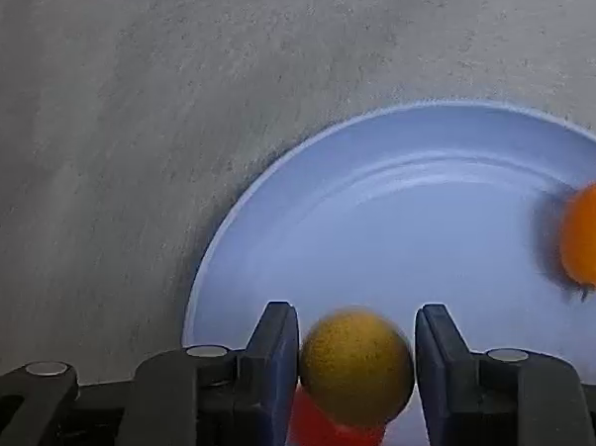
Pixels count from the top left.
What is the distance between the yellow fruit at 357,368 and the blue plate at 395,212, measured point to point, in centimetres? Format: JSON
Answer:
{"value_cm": 15}
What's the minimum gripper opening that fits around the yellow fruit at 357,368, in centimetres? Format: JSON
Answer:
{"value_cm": 2}
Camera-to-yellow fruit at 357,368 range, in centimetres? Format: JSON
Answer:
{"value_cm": 12}
